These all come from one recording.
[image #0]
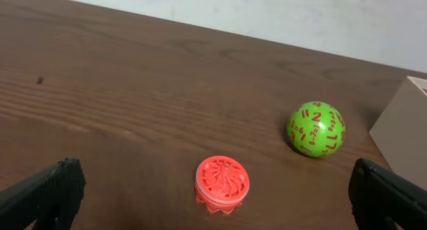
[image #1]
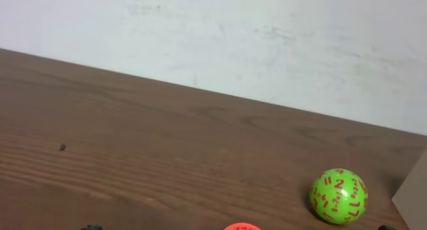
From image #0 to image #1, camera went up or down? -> up
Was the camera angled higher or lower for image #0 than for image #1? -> lower
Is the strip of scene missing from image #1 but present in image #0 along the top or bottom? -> bottom
